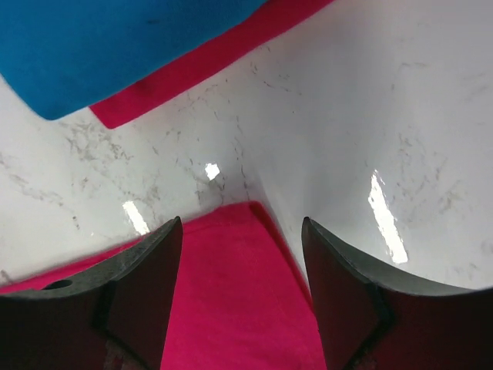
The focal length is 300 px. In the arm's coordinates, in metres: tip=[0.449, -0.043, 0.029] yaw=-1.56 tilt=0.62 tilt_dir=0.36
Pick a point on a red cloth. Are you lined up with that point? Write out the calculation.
Red cloth: pixel (278, 15)
Spot straight below the gripper: (245, 220)
Error right in the image ≈ 0.018 m
Error up in the image ≈ 0.091 m
Image right, in the arm's axes = (cos(yaw), sin(yaw)) = (cos(-1.56), sin(-1.56)) = (0.011, -1.000)
Image up, in the arm's axes = (-sin(yaw), cos(yaw)) = (1.000, 0.011)
Move = error right × image right + error up × image up = 0.018 × (0.011, -1.000) + 0.091 × (1.000, 0.011) = (0.091, -0.017) m
Target = tip + move = (0.449, -0.043) + (0.091, -0.017) = (0.540, -0.060) m
Distance to move = √(0.091² + (-0.017)²) = 0.093 m
Lined up (within 0.02 m)? 0.093 ≥ 0.02, so no
